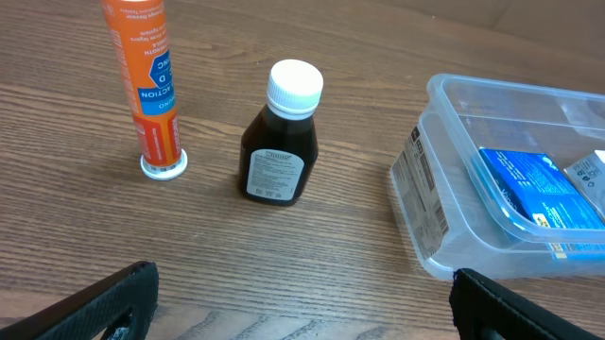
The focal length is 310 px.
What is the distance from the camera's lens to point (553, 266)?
8.96 inches

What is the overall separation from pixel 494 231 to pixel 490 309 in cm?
11.2

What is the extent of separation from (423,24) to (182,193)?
49.3 cm

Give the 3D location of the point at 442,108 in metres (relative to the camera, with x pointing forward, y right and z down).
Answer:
(0.196, 0.089, -0.040)

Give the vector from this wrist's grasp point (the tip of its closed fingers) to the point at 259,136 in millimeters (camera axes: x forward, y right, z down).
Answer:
(94, -26, -55)

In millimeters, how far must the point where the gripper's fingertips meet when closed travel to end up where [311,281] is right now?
125

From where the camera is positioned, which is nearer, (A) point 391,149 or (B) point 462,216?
(B) point 462,216

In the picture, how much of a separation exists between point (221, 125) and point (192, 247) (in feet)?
0.391

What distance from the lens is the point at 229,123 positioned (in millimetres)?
285

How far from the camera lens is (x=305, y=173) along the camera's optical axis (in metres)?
0.211

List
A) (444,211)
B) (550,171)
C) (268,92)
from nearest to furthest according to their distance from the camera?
1. (268,92)
2. (444,211)
3. (550,171)

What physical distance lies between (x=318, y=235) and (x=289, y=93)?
0.119 m

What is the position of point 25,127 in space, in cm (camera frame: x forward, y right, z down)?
(23.6, -21.6, -3.4)

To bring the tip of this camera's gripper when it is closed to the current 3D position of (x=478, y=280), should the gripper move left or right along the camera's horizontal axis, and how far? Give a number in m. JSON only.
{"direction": "right", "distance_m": 0.049}

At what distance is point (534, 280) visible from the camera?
0.254 m

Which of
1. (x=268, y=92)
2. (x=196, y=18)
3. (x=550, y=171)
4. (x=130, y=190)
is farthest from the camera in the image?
(x=196, y=18)

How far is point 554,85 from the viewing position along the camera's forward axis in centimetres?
49.0

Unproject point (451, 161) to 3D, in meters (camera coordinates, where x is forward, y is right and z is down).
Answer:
(0.192, 0.093, -0.006)

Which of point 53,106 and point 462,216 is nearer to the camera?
point 462,216

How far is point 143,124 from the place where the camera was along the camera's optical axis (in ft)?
0.623

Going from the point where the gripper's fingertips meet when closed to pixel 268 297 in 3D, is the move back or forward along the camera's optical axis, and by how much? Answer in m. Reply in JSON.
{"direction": "forward", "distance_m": 0.105}

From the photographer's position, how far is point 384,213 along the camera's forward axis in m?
0.261

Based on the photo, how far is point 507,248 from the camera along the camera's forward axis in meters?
0.173

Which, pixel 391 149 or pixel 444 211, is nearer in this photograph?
pixel 444 211

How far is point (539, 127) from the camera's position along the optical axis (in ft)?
0.867

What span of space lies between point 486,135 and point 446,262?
0.405ft

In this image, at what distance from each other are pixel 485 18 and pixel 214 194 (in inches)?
23.41
